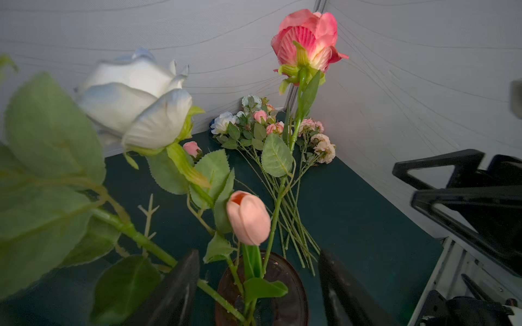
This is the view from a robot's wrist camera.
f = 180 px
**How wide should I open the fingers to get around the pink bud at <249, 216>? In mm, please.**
Around 30 millimetres across.

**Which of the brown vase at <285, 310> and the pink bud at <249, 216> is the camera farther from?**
The brown vase is more distant.

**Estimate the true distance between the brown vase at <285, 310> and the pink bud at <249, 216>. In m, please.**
About 0.139 metres.

